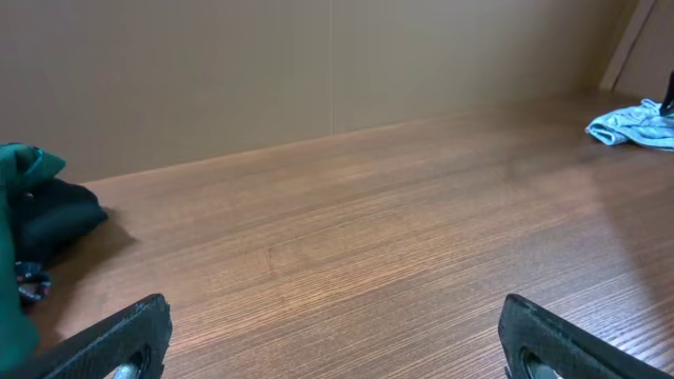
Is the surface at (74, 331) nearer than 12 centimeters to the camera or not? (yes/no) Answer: no
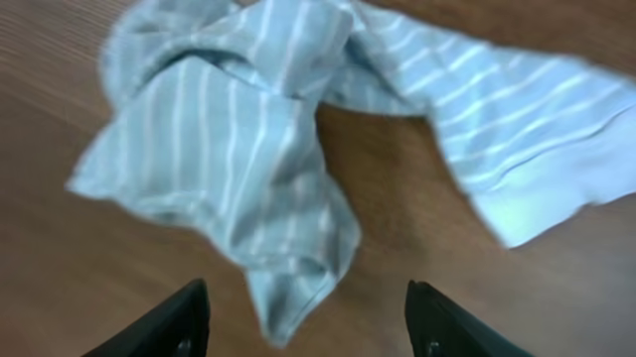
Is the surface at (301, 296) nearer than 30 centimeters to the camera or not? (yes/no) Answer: yes
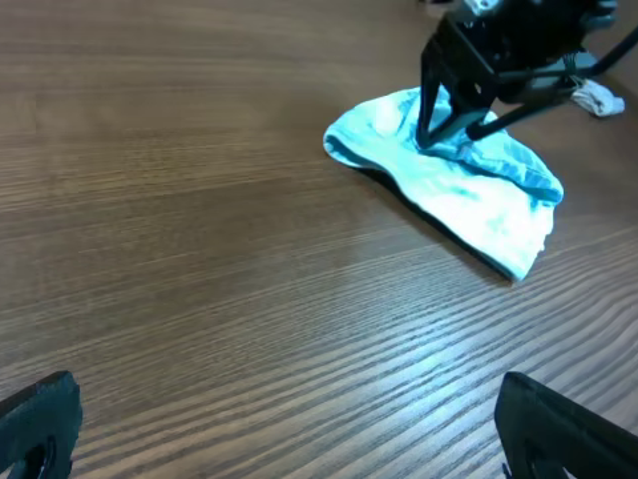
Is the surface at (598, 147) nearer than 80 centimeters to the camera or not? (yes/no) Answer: yes
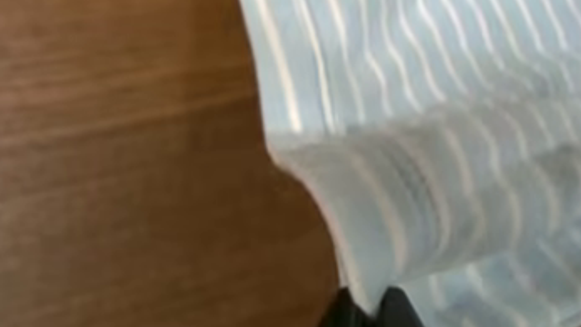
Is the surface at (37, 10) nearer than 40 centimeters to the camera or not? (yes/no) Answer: yes
